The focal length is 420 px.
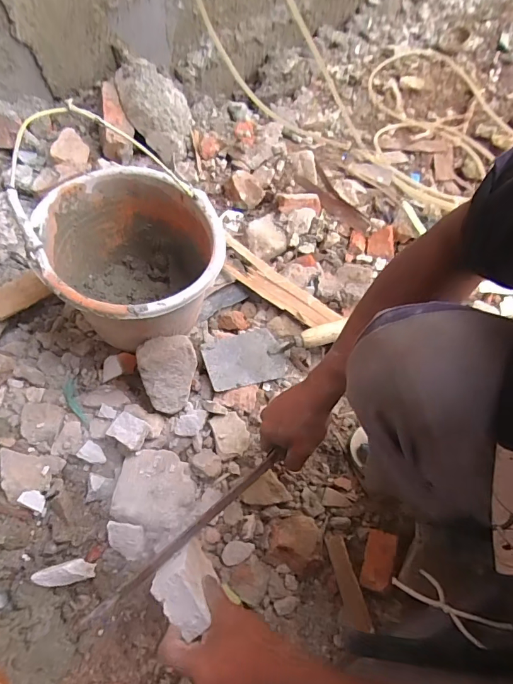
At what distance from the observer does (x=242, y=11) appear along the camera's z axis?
43.46 inches

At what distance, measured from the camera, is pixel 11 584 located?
542 mm

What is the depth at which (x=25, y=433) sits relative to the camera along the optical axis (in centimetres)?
60.2

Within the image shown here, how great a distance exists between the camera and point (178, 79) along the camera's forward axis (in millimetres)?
1093

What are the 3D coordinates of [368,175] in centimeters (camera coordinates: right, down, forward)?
(24.6, -36.8, 94.8)

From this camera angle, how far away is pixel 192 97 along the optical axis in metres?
1.143

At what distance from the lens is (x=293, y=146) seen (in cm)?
108.4

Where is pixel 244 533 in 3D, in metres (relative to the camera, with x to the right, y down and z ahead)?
(-0.017, 0.269, 0.588)

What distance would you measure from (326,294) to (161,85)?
0.597 meters

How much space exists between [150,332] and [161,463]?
0.613 ft

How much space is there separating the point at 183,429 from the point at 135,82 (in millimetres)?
728

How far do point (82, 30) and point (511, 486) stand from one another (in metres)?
1.080

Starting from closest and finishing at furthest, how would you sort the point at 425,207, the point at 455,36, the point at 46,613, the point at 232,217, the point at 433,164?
the point at 46,613, the point at 232,217, the point at 425,207, the point at 433,164, the point at 455,36

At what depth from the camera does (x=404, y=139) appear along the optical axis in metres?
1.112

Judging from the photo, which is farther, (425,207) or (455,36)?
(455,36)

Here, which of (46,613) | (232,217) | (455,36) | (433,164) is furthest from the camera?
(455,36)

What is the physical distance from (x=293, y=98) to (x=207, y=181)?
1.548 feet

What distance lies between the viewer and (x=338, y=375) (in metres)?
0.480

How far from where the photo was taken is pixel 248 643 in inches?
16.23

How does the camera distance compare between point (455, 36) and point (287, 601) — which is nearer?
point (287, 601)

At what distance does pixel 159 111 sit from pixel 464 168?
2.412 feet

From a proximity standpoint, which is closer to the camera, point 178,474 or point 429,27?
point 178,474

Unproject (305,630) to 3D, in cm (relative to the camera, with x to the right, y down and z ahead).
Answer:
(6.4, 38.1, 55.6)
